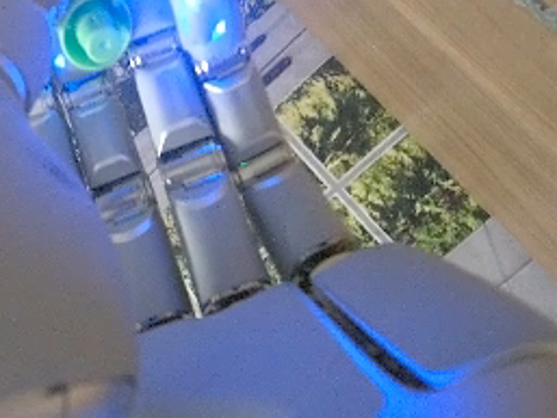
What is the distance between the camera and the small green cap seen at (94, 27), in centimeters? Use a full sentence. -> From the lens, the small green cap seen at (94, 27) is about 11.7 cm away.
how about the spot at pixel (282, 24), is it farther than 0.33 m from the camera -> Yep.
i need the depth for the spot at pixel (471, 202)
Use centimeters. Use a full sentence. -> Relative to the camera, the spot at pixel (471, 202) sits at a depth of 55.1 cm.
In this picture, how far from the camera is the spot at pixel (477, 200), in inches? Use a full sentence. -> The distance from the camera to the spot at pixel (477, 200) is 21.3 in.
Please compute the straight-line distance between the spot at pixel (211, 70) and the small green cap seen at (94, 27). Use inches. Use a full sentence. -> In the real scene, the spot at pixel (211, 70) and the small green cap seen at (94, 27) are separated by 1.3 in, point to point.
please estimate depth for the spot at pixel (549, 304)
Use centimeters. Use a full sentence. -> The spot at pixel (549, 304) has a depth from the camera of 52.5 cm.
